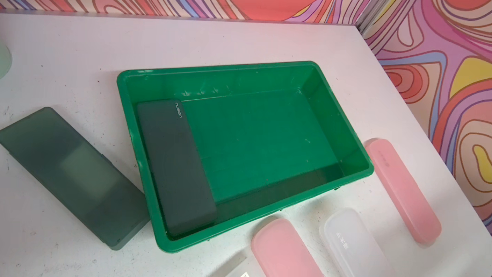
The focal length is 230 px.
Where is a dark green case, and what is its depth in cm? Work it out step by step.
Location: (70, 174)
Endpoints: (20, 120), (137, 231)
Apparent span = sqrt((137 - 20)^2 + (231 - 120)^2) = 161 px
Actual span ≈ 19.9 cm
Distance = focal length * actual span / apparent span = 230 * 19.9 / 161 = 28.4 cm
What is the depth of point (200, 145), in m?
0.389
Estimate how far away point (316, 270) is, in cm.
35.6
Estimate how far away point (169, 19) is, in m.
0.488
